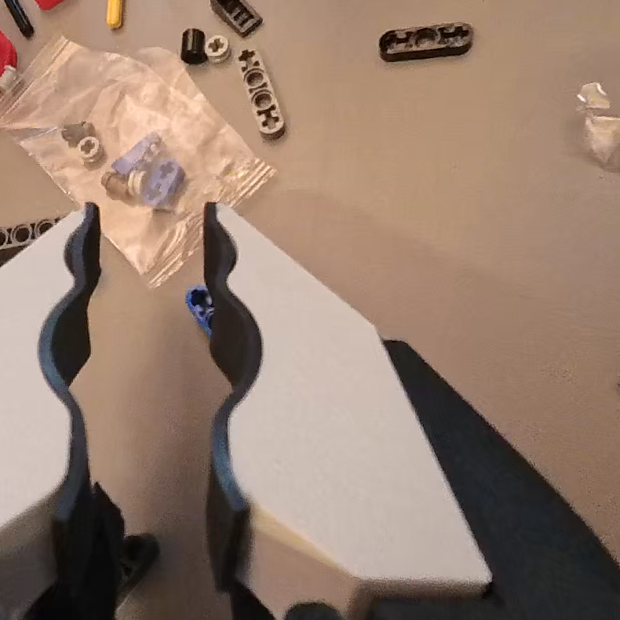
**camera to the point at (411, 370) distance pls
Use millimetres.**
95 mm

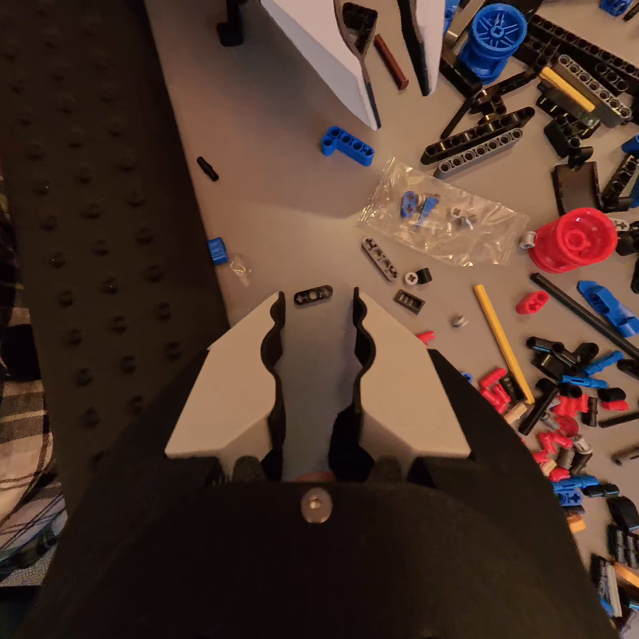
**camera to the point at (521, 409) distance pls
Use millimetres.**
147 mm

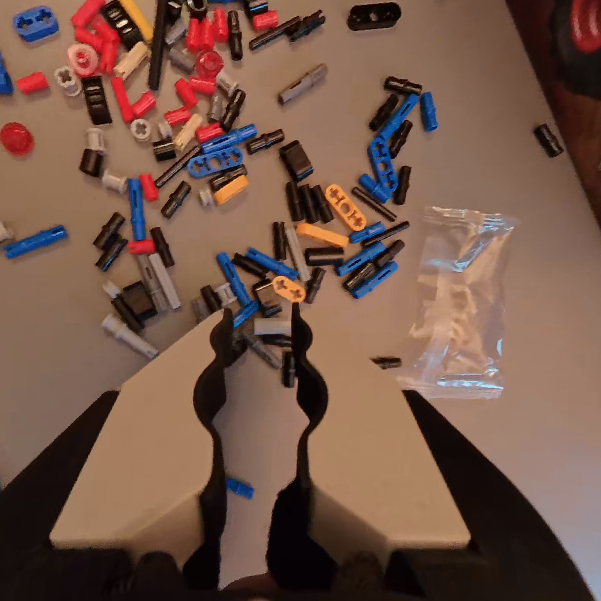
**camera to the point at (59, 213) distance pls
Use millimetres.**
153 mm

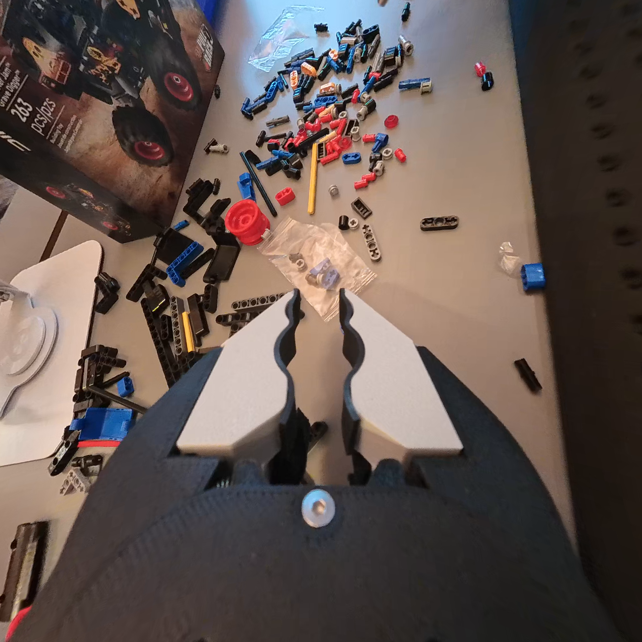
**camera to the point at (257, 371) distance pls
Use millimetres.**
84 mm

